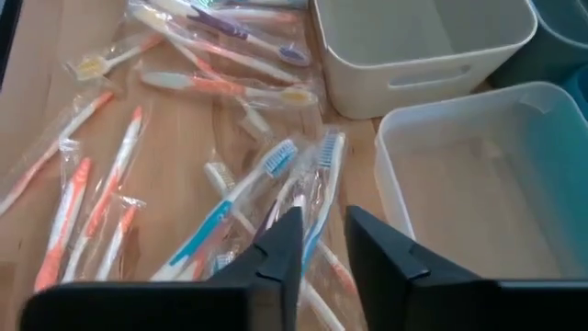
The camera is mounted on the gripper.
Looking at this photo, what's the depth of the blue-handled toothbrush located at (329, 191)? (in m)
0.215
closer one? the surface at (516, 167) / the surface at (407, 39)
surface at (516, 167)
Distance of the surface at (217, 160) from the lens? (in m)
0.252
